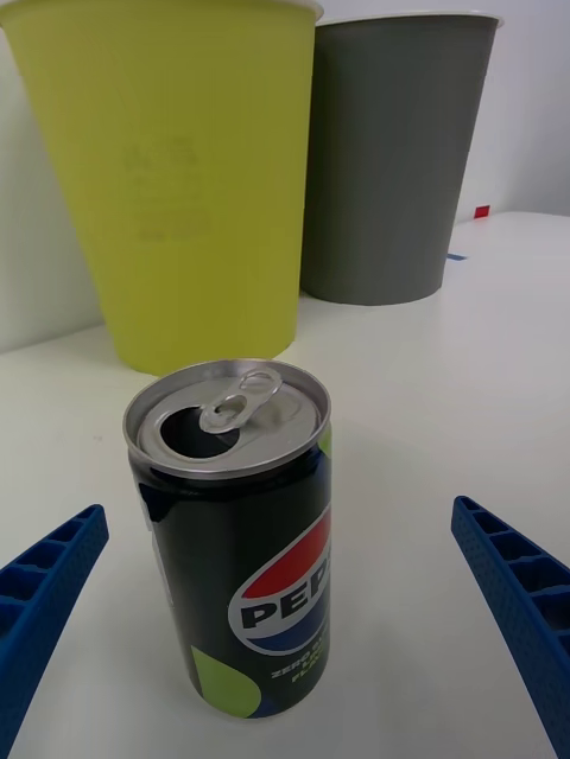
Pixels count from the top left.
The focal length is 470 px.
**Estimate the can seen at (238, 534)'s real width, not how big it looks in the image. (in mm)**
48 millimetres

